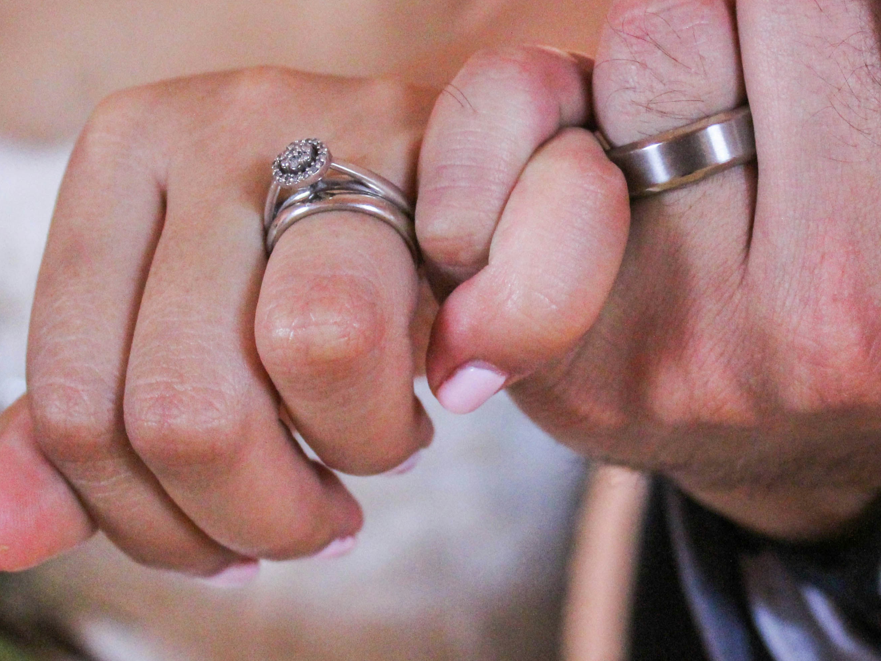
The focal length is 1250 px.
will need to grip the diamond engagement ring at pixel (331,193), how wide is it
19 mm.
